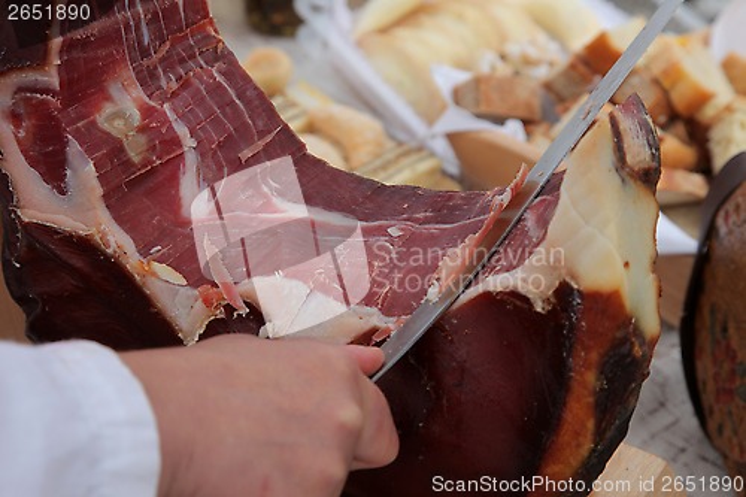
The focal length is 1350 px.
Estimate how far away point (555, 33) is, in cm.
118.6
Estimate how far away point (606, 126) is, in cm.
48.2
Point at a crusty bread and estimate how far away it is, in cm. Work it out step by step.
Location: (500, 96)
Edges: (454, 93), (540, 100)
Size in the image = √((540 − 454)² + (100 − 93)²) = 86 px
Actual size ≈ 6.5 cm
Depth = focal length × actual size ÷ size in the image = 1350 × 6.5 ÷ 86 = 102.0 cm
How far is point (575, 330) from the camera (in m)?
0.479
